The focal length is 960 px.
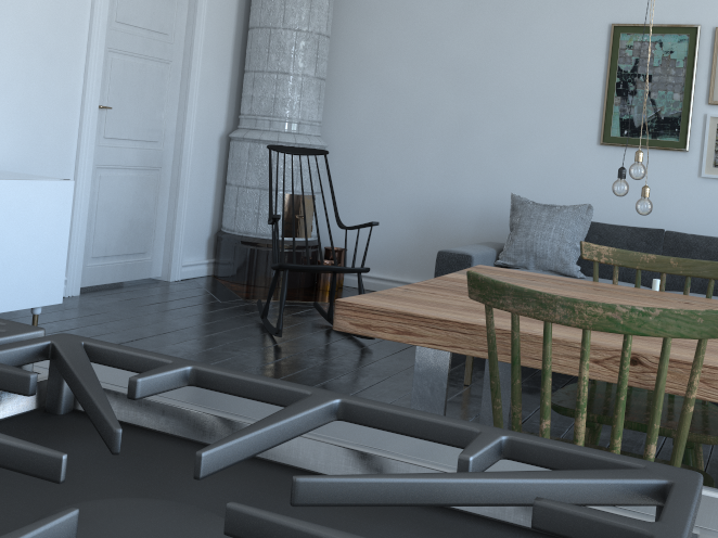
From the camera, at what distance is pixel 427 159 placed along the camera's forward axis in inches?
270

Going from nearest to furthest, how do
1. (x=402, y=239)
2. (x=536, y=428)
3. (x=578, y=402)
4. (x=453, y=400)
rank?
(x=578, y=402)
(x=536, y=428)
(x=453, y=400)
(x=402, y=239)

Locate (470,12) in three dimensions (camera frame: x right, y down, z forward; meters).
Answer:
(0.79, -1.82, 6.65)

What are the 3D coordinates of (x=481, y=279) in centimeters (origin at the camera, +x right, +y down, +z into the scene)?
(22, 2, 176)

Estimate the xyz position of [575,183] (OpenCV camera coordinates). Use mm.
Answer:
(1461, -577, 6457)

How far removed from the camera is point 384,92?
696cm

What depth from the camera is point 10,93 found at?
495cm

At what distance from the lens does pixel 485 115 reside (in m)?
6.67

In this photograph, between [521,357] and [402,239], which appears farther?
[402,239]

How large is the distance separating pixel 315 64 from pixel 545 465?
6494mm

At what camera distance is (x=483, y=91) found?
666 centimetres

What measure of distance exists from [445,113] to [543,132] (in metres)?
0.73

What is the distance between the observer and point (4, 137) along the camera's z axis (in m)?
4.97

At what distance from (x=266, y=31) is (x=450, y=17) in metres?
1.33

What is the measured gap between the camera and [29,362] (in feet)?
1.60

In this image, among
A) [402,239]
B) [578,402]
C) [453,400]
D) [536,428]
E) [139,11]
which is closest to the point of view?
[578,402]

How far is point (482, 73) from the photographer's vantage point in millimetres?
6651

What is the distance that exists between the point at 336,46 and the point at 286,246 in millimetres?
1601

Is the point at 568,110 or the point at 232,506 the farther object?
the point at 568,110

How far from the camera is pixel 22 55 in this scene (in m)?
4.97

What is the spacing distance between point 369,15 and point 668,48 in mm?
2159

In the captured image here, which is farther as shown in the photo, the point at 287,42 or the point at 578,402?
the point at 287,42

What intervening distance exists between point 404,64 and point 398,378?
3.11m
